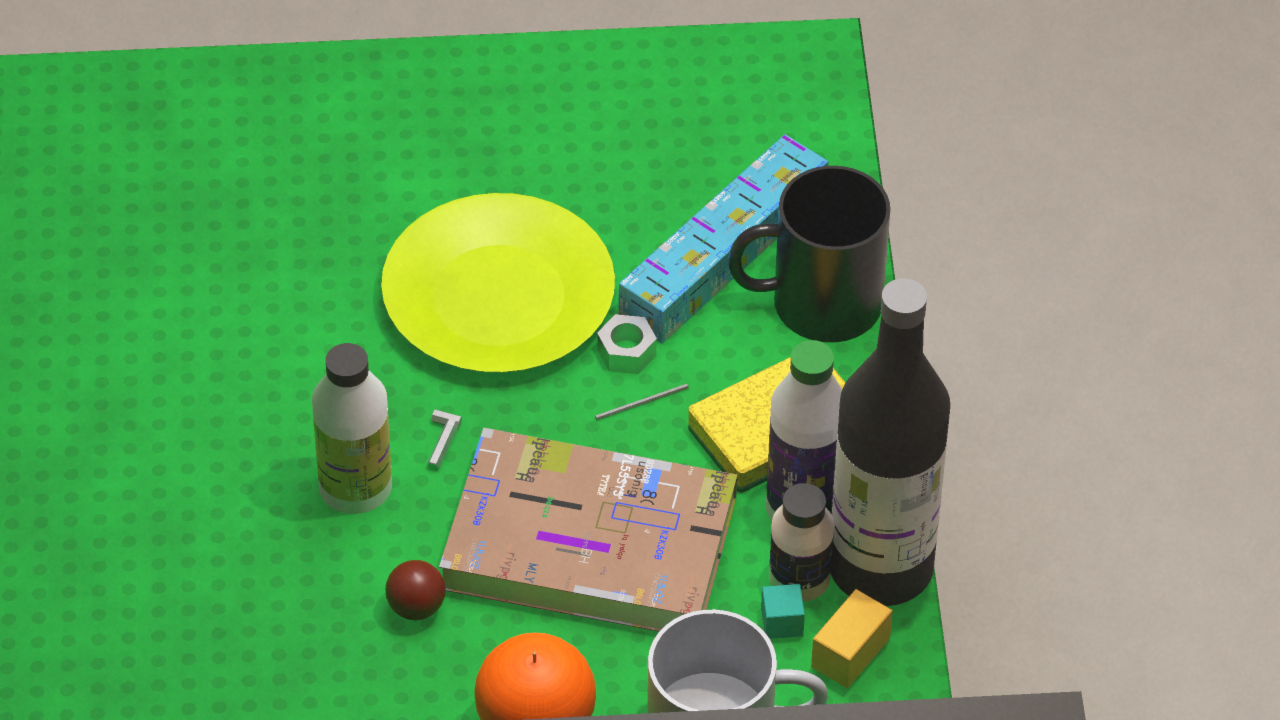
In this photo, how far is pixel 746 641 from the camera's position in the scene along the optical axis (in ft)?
9.94

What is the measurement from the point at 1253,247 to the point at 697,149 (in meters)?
1.09

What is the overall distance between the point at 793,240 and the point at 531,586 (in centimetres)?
32.9

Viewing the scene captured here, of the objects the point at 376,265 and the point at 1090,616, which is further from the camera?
the point at 1090,616

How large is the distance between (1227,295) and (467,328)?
123.5 centimetres

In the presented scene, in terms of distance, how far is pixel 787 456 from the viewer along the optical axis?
3.09 m

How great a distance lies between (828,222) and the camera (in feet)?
10.76

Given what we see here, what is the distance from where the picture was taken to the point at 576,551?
10.197 feet

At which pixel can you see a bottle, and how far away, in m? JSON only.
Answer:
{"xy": [351, 433], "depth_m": 3.089}

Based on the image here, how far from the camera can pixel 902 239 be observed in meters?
4.32

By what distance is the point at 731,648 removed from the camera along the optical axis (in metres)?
3.04

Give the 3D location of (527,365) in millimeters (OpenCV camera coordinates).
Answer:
(-83, 4, 3225)

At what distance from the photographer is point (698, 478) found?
10.335 feet

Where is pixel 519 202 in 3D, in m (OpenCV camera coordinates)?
(-0.092, -0.120, 3.327)

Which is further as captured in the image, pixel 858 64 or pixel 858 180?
pixel 858 64

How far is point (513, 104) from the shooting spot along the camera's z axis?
3416mm

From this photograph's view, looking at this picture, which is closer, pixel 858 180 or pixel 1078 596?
pixel 858 180

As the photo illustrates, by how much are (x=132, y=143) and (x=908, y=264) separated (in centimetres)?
113.0
